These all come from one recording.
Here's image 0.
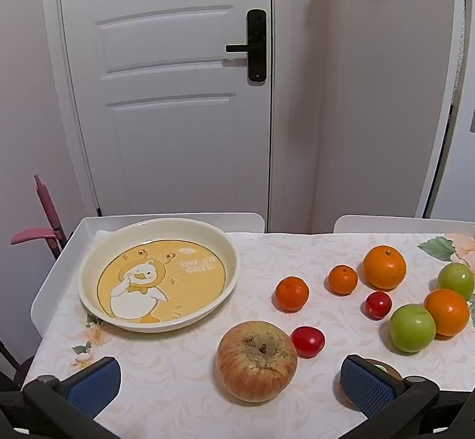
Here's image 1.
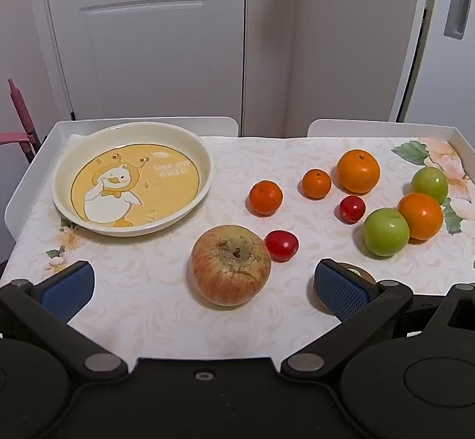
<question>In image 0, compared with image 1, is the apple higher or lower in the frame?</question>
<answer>Lower.</answer>
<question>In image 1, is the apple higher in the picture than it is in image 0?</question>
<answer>Yes.</answer>
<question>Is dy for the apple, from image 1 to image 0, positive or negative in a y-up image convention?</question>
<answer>Negative.</answer>
